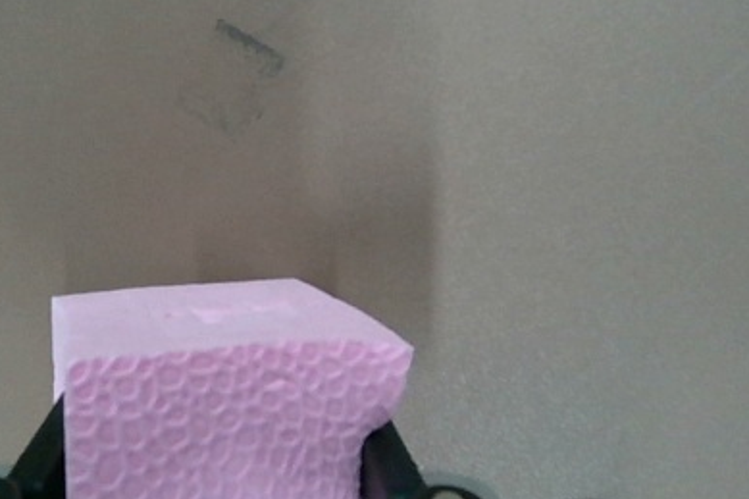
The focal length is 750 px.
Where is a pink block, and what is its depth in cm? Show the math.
Position in the image: (222, 403)
Edges: (66, 454), (359, 454)
Size in pixels = 359 - 66 = 293 px
Actual size ≈ 5.2 cm
Distance from the camera = focal length · actual size / size in pixels = 750 · 5.2 / 293 = 13.3 cm
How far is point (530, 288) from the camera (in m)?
0.18
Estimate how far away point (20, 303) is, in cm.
19.6
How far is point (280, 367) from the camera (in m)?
0.13
